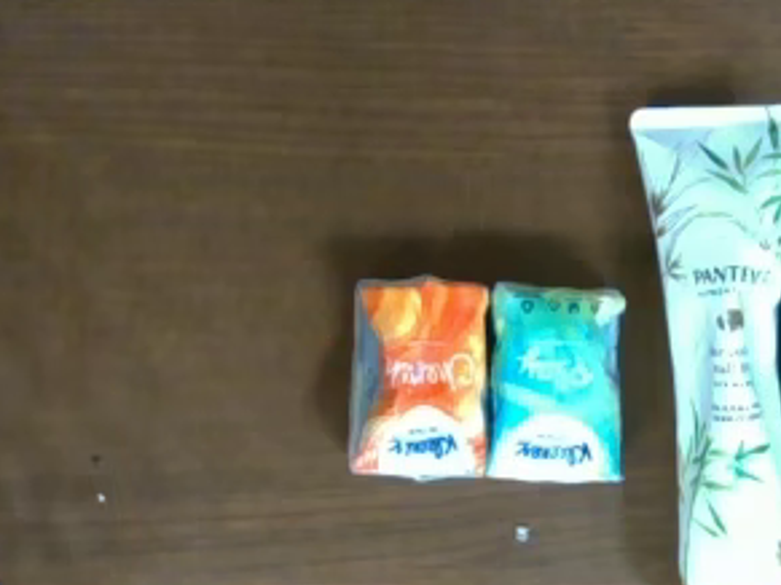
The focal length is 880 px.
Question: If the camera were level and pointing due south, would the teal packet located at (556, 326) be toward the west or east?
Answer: west

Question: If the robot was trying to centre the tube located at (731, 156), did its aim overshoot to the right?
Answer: no

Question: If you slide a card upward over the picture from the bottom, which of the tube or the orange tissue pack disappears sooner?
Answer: the orange tissue pack

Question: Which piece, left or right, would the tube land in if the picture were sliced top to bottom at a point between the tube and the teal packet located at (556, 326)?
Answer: right

